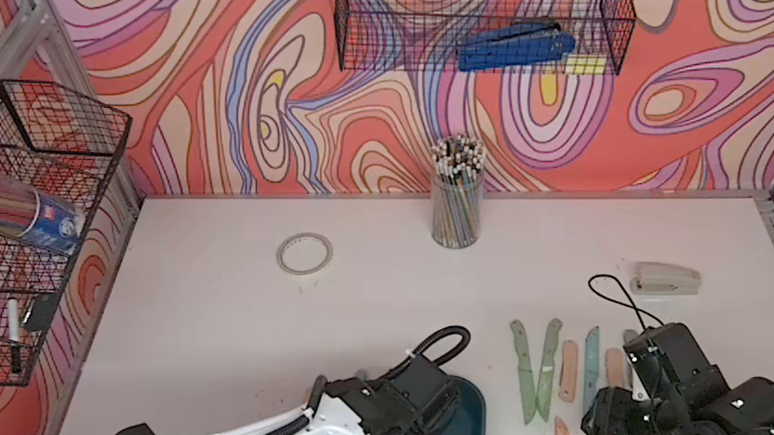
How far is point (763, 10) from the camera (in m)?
1.013
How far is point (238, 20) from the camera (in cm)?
101.2
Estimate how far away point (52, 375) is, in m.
1.011
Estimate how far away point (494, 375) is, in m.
0.997
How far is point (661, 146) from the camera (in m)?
1.190
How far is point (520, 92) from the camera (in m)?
1.119
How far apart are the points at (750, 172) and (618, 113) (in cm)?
30.5
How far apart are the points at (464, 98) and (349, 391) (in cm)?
63.4
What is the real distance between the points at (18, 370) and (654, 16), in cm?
94.7
